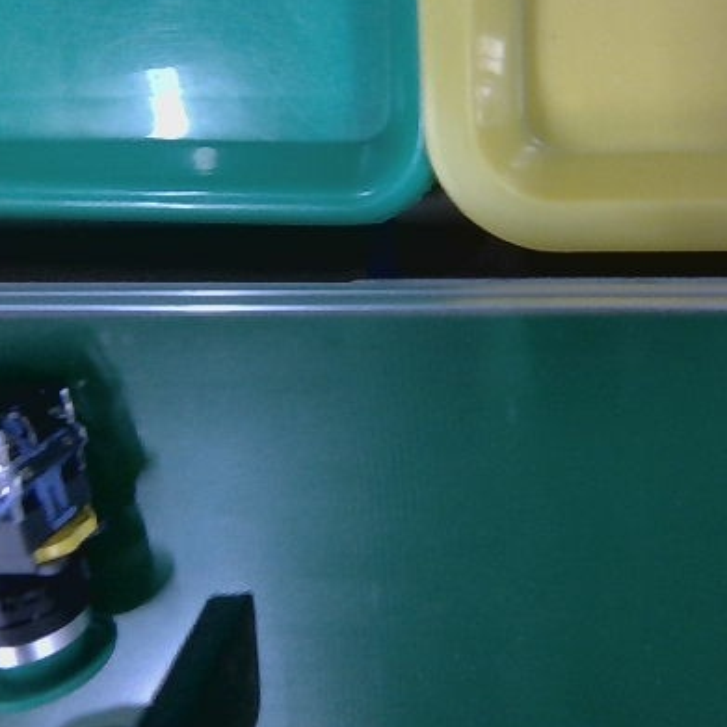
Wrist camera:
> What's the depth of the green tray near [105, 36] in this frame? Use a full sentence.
The distance between the lens and the green tray near [105, 36] is 26.6 centimetres.
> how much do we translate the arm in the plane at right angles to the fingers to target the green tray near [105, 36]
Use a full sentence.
The lateral and vertical move bringing the gripper in line with the green tray near [105, 36] is 11.8 centimetres to the left and 12.6 centimetres up.
